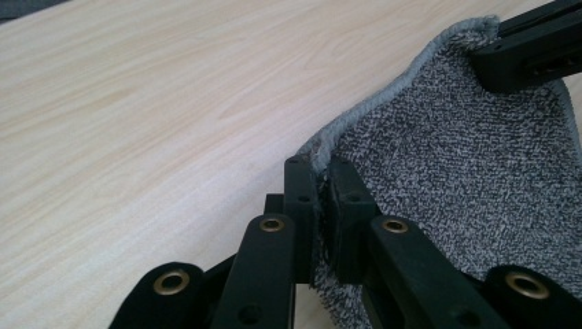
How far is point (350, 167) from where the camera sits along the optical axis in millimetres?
89

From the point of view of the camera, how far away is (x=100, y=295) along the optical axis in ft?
0.473

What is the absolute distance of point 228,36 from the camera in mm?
232

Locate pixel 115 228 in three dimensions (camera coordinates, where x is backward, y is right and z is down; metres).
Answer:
(-0.159, -0.094, 0.035)

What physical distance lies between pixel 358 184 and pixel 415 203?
45 millimetres

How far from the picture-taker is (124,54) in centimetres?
21.7

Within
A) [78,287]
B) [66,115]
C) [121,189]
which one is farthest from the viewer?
[66,115]

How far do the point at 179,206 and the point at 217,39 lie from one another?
137 mm

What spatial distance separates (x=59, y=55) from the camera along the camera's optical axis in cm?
21.3

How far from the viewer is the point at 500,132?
4.75 inches

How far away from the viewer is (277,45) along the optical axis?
0.230 m

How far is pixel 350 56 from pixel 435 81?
12.6 centimetres

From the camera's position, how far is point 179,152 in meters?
0.182

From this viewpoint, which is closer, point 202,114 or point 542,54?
point 542,54

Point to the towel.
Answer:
(479, 178)

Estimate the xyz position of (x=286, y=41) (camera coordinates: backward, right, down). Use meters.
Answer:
(-0.233, -0.003, -0.096)

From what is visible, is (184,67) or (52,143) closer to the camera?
(52,143)

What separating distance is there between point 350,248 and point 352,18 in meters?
0.232
